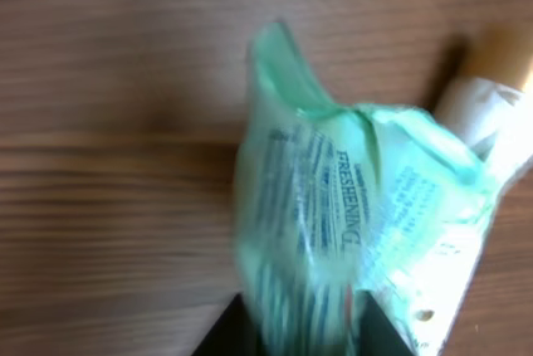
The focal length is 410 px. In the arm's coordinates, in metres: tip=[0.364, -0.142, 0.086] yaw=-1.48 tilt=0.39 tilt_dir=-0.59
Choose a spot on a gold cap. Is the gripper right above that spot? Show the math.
Gold cap: pixel (524, 55)
Spot straight below the gripper: (292, 314)
Error right in the image ≈ 0.109 m
Error up in the image ≈ 0.069 m
Image right, in the arm's axes = (cos(yaw), sin(yaw)) = (cos(-1.48), sin(-1.48)) = (0.091, -0.996)
Image up, in the arm's axes = (-sin(yaw), cos(yaw)) = (0.996, 0.091)
Move = error right * image right + error up * image up = 0.109 * (0.091, -0.996) + 0.069 * (0.996, 0.091) = (0.079, -0.102) m
Goal = tip + move = (0.364, -0.142) + (0.079, -0.102) = (0.443, -0.244) m
Length of the move = sqrt(0.079^2 + (-0.102)^2) = 0.129 m
Lined up (within 0.02 m)? 0.129 >= 0.02, so no
